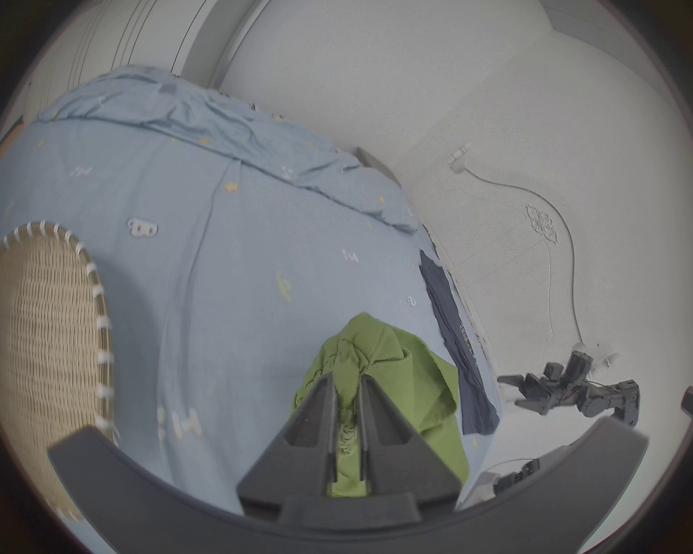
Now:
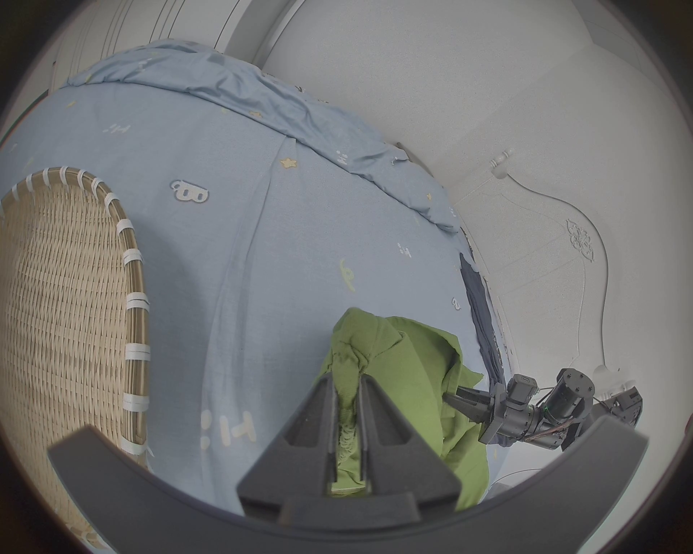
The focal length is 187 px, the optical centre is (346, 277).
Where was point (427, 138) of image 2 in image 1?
[387, 141]
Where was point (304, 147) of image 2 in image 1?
[248, 168]
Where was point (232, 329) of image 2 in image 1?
[178, 341]
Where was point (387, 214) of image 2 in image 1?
[334, 222]
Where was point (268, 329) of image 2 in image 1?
[208, 340]
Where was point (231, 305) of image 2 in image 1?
[176, 322]
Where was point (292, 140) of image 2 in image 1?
[238, 162]
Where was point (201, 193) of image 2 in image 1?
[152, 227]
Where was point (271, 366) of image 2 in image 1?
[211, 370]
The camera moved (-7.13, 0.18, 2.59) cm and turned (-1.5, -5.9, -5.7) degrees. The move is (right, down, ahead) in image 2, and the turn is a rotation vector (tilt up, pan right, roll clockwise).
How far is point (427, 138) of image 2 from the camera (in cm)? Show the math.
Same point in image 1: (387, 141)
Lens distortion: too large to triangulate
Estimated depth ≈ 123.5 cm
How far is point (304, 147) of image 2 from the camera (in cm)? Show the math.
Same point in image 1: (248, 168)
Lens distortion: too large to triangulate
Estimated depth ≈ 37.3 cm
